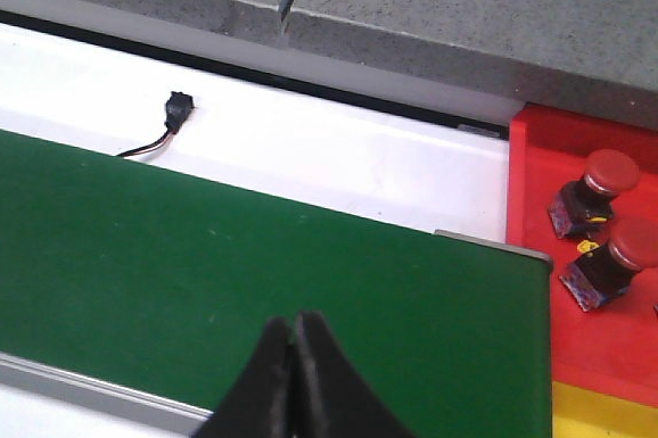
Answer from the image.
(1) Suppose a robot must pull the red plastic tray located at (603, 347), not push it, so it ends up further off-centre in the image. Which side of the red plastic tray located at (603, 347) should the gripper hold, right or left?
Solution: right
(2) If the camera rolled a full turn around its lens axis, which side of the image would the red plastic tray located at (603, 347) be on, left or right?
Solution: right
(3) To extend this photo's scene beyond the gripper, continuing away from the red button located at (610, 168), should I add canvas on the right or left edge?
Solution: left
